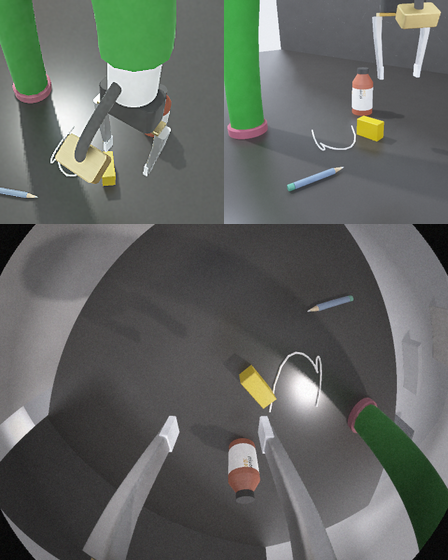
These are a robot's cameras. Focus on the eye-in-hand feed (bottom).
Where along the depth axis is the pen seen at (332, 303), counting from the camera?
17.8 cm.
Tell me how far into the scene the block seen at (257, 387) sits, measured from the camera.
21.4 cm.
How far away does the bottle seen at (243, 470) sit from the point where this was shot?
23.3 cm.
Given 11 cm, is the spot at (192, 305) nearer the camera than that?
No.
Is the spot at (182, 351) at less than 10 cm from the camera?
No.
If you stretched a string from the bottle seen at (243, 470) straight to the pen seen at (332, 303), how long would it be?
30.6 cm.
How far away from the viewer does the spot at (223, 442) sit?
31.1 cm.
